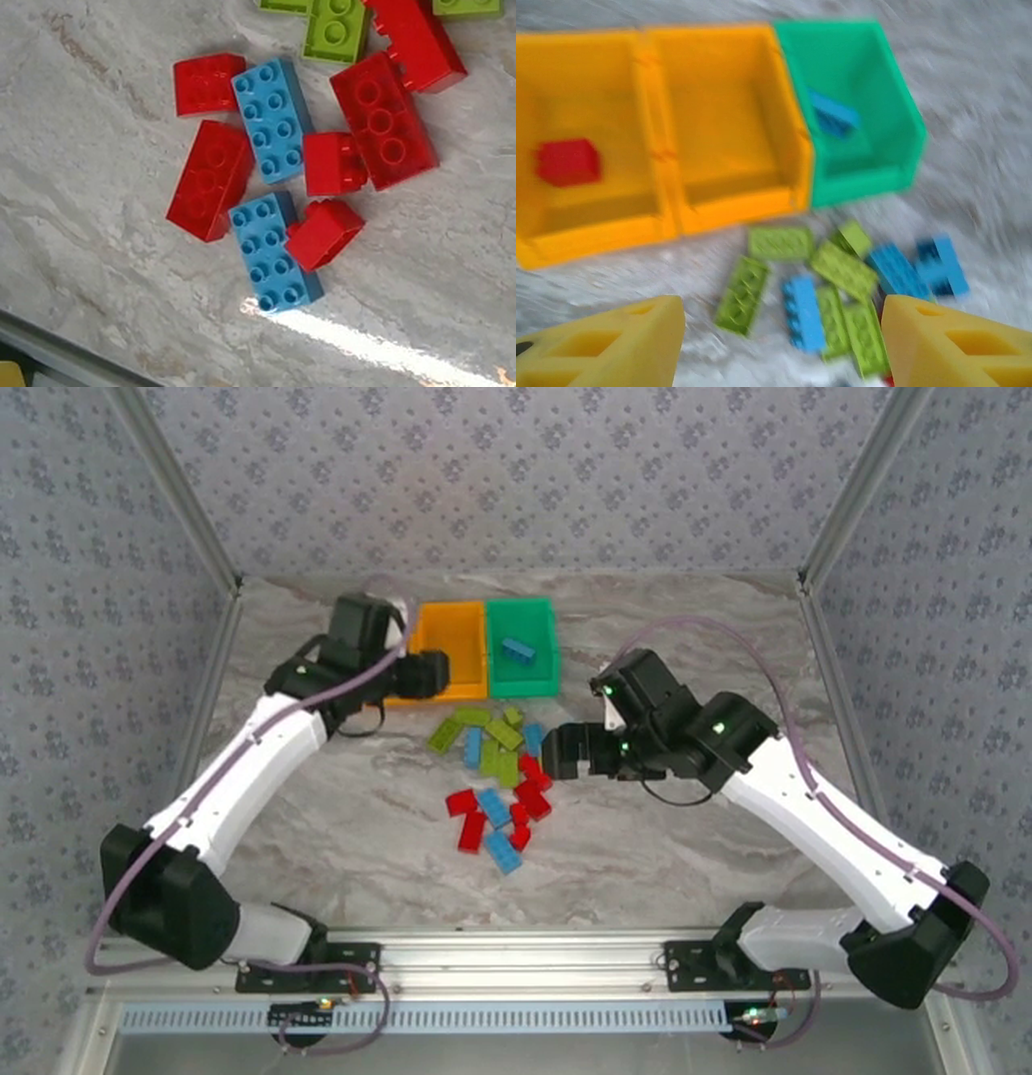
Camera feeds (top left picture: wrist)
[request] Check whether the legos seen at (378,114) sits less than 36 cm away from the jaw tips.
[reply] yes
